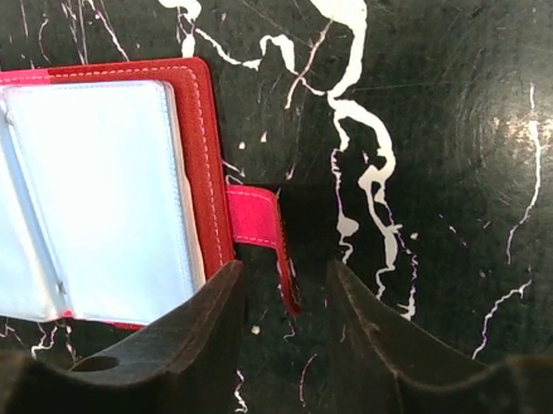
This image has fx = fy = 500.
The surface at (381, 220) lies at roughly 0.157 m from the camera.
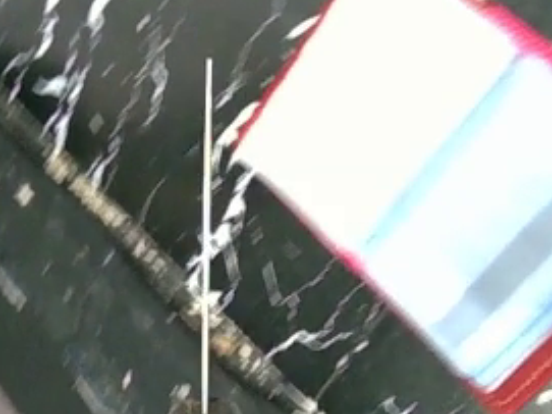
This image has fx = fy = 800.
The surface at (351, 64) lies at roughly 0.315 m from the camera.
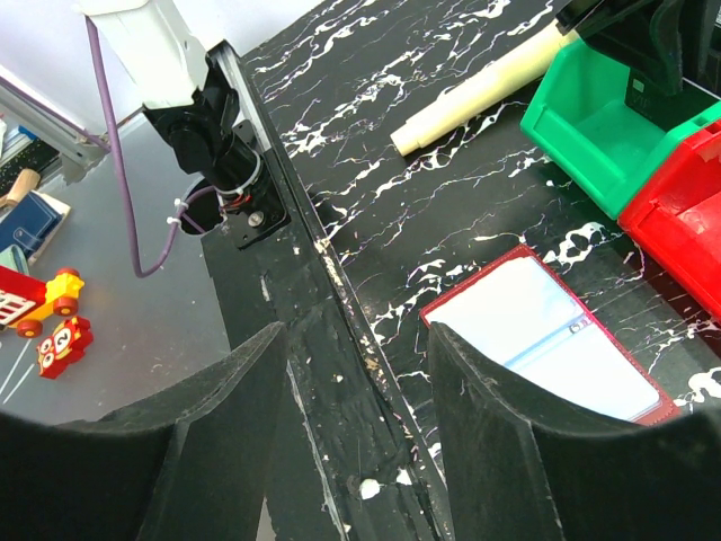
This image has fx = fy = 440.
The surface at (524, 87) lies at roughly 0.431 m from the camera.
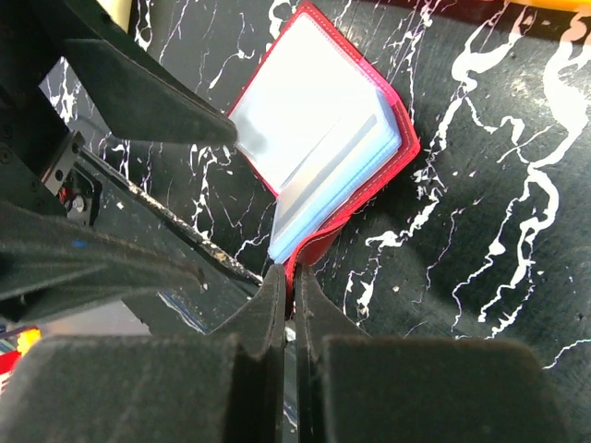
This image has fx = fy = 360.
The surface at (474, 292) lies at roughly 0.190 m from the camera.
